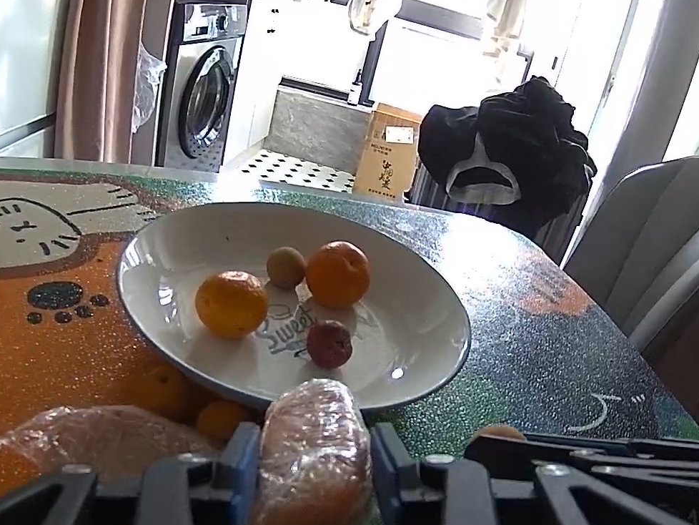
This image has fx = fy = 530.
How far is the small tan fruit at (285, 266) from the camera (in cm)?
34.5
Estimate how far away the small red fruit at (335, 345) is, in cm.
28.8
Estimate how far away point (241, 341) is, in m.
0.297
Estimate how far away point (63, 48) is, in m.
0.979
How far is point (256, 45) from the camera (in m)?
2.138
